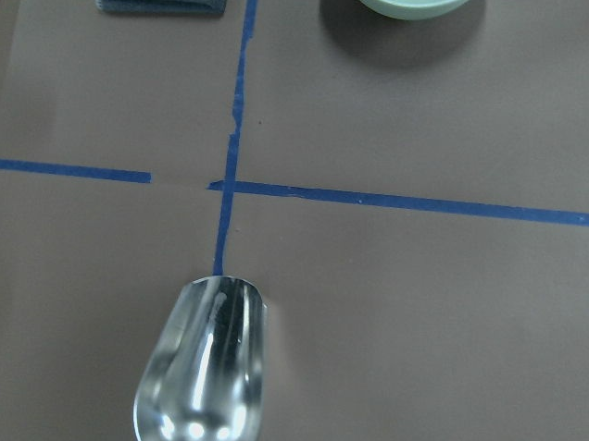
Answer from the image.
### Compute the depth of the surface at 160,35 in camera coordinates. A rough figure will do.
I'd say 39 cm.

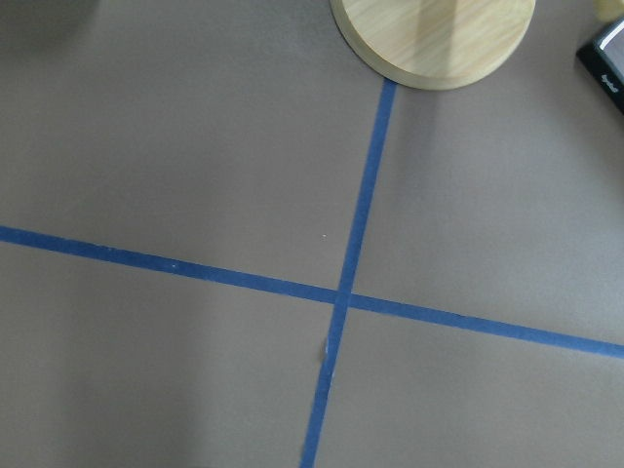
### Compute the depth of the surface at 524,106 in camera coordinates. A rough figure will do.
I'd say 33 cm.

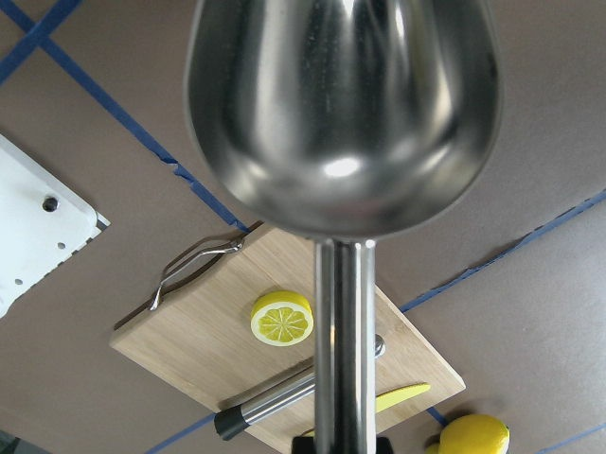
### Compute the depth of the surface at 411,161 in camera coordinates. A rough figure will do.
I'd say 12 cm.

